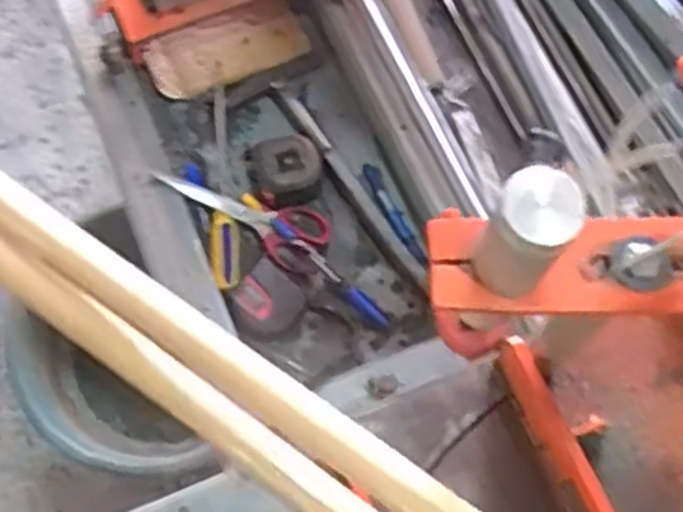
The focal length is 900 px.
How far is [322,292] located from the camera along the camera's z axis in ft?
2.700

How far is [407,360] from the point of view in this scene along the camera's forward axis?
750mm

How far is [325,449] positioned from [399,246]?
0.951 feet

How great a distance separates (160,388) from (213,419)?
0.127 ft

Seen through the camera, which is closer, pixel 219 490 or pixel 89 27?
pixel 219 490

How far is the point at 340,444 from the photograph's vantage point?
53.2 cm

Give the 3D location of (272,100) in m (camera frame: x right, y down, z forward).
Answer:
(-0.068, -0.155, 0.885)

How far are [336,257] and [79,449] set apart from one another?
689 millimetres

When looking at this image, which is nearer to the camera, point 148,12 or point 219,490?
point 219,490

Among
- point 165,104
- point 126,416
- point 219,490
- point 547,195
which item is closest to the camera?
point 547,195

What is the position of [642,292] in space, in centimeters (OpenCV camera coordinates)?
(14.9, 1.8, 46.5)

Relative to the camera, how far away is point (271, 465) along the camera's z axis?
556mm

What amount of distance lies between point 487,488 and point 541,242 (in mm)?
324

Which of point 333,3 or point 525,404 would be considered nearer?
point 525,404

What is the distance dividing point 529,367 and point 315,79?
1.338 feet

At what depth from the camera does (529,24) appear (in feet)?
5.306

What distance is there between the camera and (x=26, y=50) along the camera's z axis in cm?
162.1

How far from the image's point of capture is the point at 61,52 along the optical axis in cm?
160.9

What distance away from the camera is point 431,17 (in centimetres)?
163.1

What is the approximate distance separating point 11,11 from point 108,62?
3.179ft

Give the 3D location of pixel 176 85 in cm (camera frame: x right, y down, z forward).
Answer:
(-16.6, -17.2, 88.8)

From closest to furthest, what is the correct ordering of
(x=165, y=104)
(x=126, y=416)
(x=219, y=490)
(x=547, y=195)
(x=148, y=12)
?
(x=547, y=195) < (x=219, y=490) < (x=148, y=12) < (x=165, y=104) < (x=126, y=416)

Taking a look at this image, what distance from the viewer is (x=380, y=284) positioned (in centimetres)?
82.8
